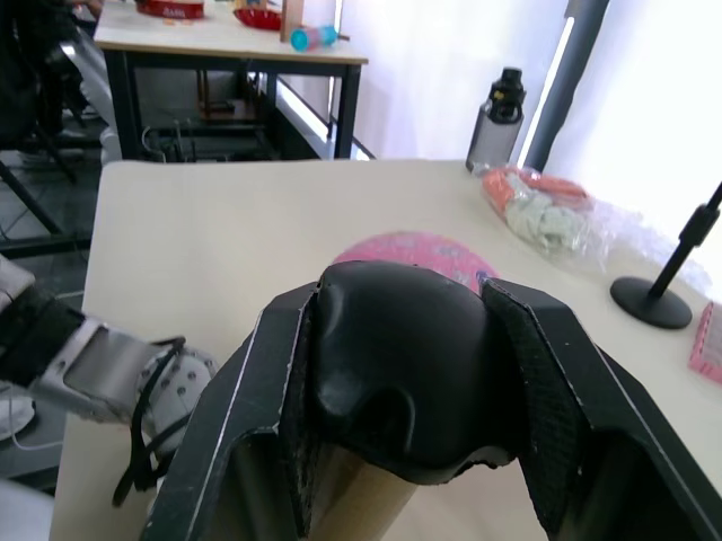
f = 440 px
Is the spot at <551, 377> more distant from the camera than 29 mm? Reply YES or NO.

YES

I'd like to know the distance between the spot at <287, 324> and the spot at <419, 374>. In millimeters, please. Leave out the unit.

23

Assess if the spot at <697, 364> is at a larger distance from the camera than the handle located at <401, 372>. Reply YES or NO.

YES

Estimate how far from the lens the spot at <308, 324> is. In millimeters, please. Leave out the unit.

78

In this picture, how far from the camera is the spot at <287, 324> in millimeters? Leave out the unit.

72

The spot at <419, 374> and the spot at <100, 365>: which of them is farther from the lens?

spot at <100, 365>

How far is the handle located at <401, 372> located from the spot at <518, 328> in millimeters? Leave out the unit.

23

